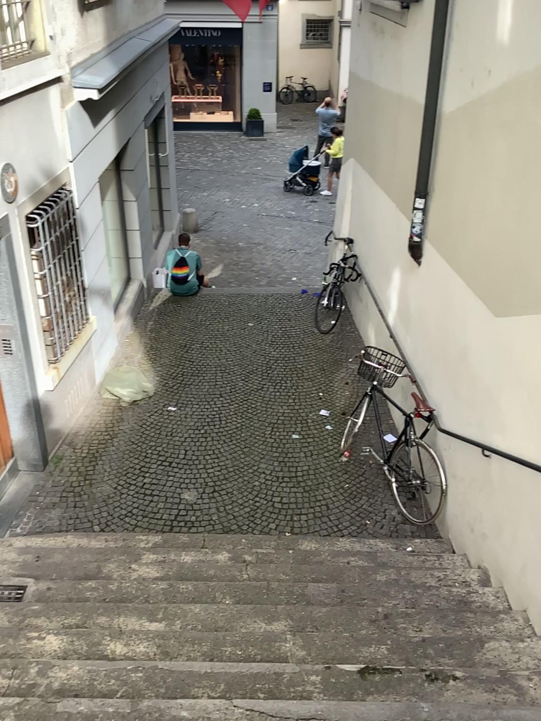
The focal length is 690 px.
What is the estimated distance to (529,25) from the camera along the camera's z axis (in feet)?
12.0

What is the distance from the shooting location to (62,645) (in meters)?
3.33

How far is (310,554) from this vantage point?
4748 millimetres

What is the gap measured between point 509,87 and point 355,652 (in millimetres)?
3162

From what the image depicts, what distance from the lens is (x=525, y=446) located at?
3994 millimetres

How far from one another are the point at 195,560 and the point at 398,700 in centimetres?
197

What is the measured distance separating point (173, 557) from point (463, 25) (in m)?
4.03

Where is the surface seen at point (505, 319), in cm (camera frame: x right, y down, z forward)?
(142, -25, 418)

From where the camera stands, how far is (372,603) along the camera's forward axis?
397cm

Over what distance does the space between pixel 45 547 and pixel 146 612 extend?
1319 mm

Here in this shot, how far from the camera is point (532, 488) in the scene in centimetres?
389

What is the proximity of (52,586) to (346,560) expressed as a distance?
1.85 m

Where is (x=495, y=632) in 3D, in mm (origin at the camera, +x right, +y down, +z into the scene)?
(1161, 1398, 3594)

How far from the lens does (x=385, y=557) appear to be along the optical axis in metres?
4.70

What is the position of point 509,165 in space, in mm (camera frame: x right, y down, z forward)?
(1392, -1135, 4004)

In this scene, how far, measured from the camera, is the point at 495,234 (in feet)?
13.8

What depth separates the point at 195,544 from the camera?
192 inches
